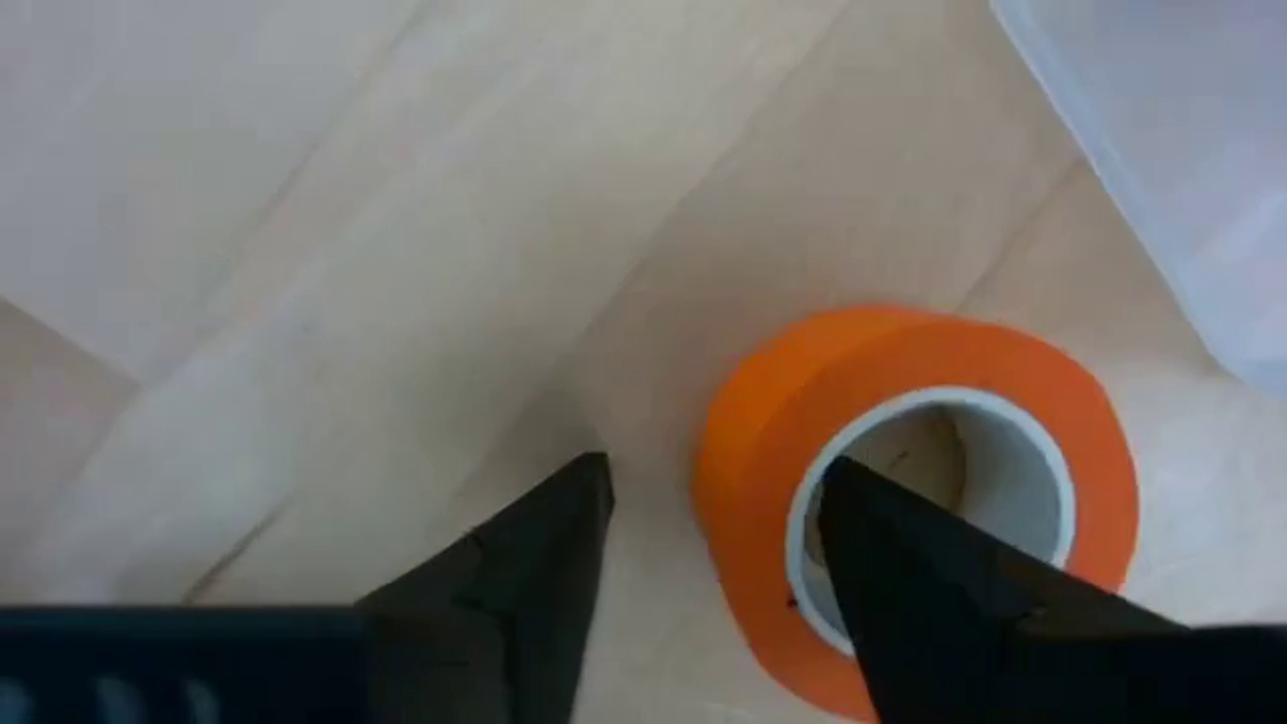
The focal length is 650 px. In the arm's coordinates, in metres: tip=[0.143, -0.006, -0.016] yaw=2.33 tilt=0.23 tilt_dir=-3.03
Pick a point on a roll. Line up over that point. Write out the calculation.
Roll: pixel (869, 365)
Going straight down, the gripper lands at: (709, 481)
Offset right in the picture: about 0.018 m
Offset up in the picture: about 0.023 m
Picture right, in the arm's axes = (cos(yaw), sin(yaw)) = (cos(2.33), sin(2.33)) = (-0.688, 0.725)
Picture up, in the arm's axes = (-sin(yaw), cos(yaw)) = (-0.725, -0.688)
Move = offset right * picture right + offset up * picture up = 0.018 * (-0.688, 0.725) + 0.023 * (-0.725, -0.688) = (-0.029, -0.003) m
New position = tip + move = (0.143, -0.006) + (-0.029, -0.003) = (0.114, -0.009) m
Length of the move = sqrt((-0.029)^2 + (-0.003)^2) = 0.029 m
Lined up before the move (within 0.02 m)? 0.029 >= 0.02, so no
